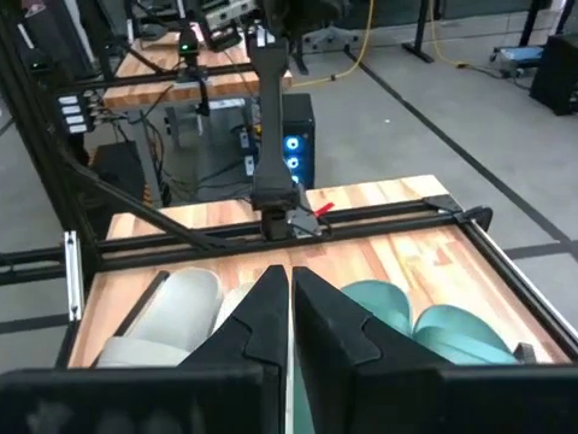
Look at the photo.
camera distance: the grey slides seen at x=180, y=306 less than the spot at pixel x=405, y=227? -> Yep.
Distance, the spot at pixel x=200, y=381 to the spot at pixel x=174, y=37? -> About 236.8 centimeters.
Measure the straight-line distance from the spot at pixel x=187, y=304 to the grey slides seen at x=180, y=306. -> About 0.9 centimeters.
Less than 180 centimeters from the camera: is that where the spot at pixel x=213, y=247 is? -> Yep.
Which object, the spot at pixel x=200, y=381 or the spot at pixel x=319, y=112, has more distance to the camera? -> The spot at pixel x=319, y=112.
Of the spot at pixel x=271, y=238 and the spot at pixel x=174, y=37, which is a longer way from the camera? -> The spot at pixel x=174, y=37.
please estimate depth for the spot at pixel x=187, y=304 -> About 45.3 centimeters.
